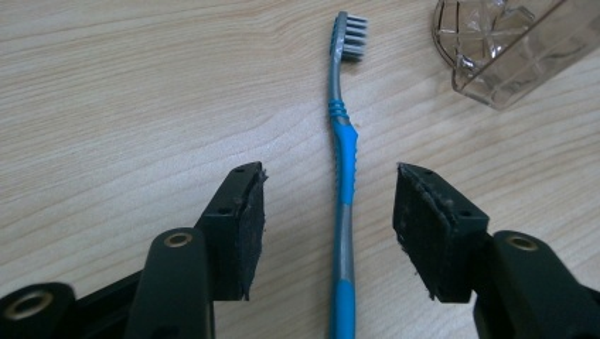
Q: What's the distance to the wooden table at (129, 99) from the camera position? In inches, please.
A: 5.9
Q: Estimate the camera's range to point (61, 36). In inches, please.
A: 6.2
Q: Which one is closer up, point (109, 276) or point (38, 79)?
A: point (109, 276)
